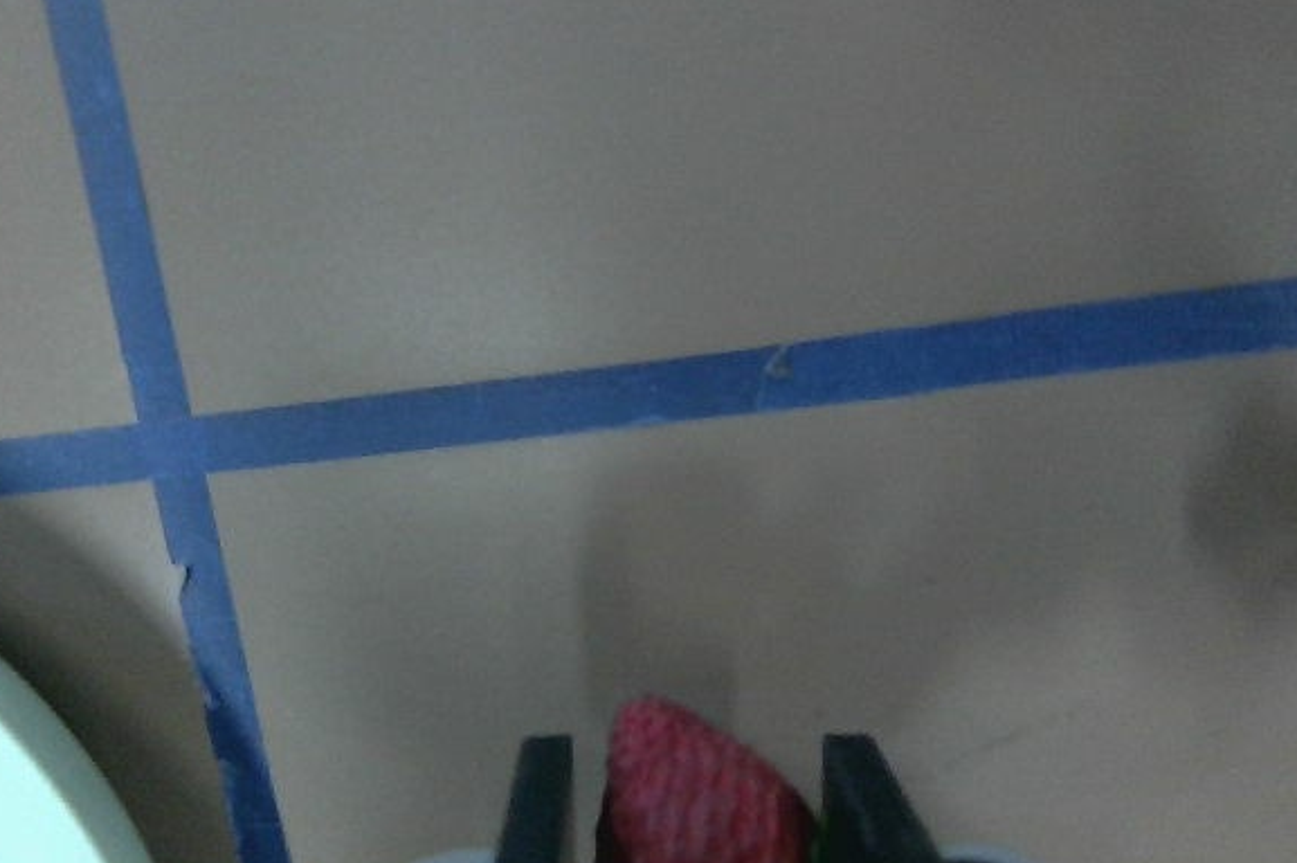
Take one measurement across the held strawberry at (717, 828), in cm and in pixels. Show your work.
True size ~ 3.3 cm
Edges: (599, 828), (826, 828)
Size in pixels = 826 - 599 = 227 px
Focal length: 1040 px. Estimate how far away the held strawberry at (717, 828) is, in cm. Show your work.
Distance = focal length * true size / size in pixels = 1040 * 3.3 / 227 = 15.1 cm
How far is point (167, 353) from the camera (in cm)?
16.9
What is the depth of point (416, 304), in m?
0.161
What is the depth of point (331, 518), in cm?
17.1
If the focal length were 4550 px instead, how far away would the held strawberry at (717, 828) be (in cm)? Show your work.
Distance = focal length * true size / size in pixels = 4550 * 3.3 / 227 = 66.1 cm
